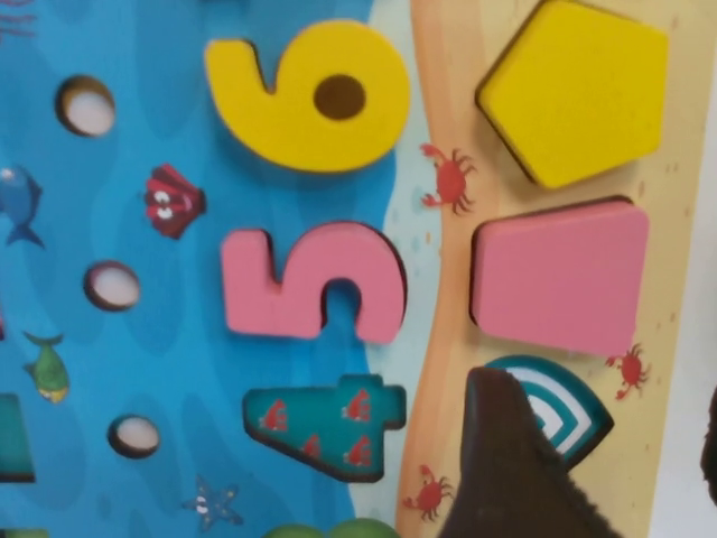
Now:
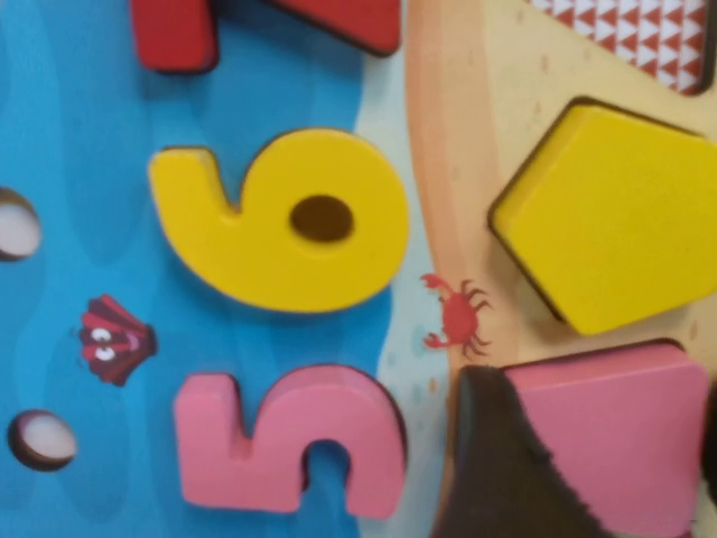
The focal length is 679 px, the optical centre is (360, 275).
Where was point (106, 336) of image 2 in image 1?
[166, 198]
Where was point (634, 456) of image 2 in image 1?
[588, 290]
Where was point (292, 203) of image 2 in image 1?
[317, 81]
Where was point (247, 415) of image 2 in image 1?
[277, 264]
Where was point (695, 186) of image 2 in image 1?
[638, 65]
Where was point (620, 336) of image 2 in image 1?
[579, 196]
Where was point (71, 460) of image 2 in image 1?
[134, 303]
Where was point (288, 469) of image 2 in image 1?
[313, 302]
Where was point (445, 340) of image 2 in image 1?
[438, 199]
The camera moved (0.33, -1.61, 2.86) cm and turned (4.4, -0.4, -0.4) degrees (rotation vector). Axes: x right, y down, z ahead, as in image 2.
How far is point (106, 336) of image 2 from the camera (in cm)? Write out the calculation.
In image 1: (166, 198)
Lens distortion: small
Without the rotation = (166, 198) rotated by (-4.4, 0.4, 0.4) degrees = (173, 249)
Shift in y = 249 - 336 = -87 px
Pixels from centre = 249 - 275 = -26 px
Depth = (focal length * move down - pixels from centre * move ahead) / shift = (679 * (-1.61) - (-26) * 2.86) / (-87) = (-1093.19 - (-74.36)) / (-87) = -1018.83 / (-87) = 11.7 cm
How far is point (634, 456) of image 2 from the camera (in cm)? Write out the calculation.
In image 1: (588, 290)
Lens distortion: small
Without the rotation = (588, 290) rotated by (-4.4, 0.4, 0.4) degrees = (594, 344)
Shift in y = 344 - 456 = -112 px
Pixels from centre = 344 - 275 = 69 px
Depth = (focal length * move down - pixels from centre * move ahead) / shift = (679 * (-1.61) - 69 * 2.86) / (-112) = (-1093.19 - 197.34) / (-112) = -1290.53 / (-112) = 11.5 cm
